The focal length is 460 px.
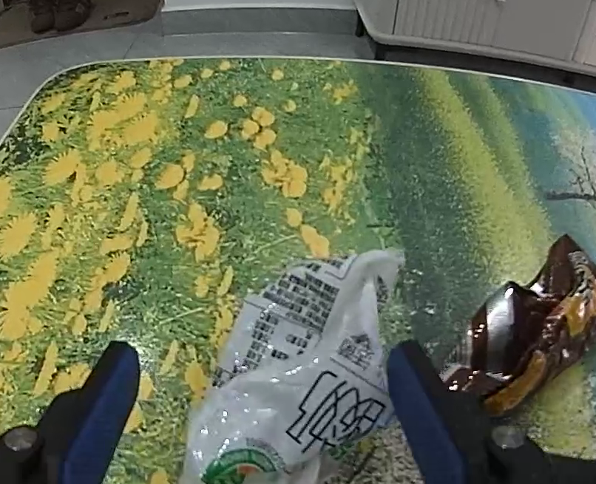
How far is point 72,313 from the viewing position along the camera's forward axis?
0.561 feet

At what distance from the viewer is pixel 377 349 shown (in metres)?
0.117

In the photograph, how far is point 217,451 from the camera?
0.098 metres

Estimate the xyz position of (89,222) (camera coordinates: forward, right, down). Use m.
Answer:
(0.203, -0.101, -0.009)

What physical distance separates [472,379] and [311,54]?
126.0 cm

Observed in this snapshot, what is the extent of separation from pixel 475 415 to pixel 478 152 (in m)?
0.198

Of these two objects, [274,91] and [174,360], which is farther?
[274,91]

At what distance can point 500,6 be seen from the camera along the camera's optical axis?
982 mm

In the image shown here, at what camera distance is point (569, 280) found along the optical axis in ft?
0.506

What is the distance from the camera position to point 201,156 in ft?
0.771

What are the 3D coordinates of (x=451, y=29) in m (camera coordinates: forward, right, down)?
(1.045, 0.409, -0.546)

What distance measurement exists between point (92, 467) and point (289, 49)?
1.348 meters

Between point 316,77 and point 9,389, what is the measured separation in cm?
25.4

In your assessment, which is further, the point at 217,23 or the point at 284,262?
the point at 217,23

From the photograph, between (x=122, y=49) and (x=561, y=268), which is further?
(x=122, y=49)

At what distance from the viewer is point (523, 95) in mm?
296

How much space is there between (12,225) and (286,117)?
16.5 centimetres

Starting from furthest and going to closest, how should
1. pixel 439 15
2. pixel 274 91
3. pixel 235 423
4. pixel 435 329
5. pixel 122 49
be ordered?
pixel 122 49
pixel 439 15
pixel 274 91
pixel 435 329
pixel 235 423

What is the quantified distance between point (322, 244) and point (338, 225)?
1.4cm

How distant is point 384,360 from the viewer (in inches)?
4.60

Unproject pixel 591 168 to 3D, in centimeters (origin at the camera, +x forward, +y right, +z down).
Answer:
(24.8, 19.2, -4.6)

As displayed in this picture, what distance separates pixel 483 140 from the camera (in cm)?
25.5

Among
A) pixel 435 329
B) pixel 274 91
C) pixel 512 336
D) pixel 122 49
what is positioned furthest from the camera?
pixel 122 49
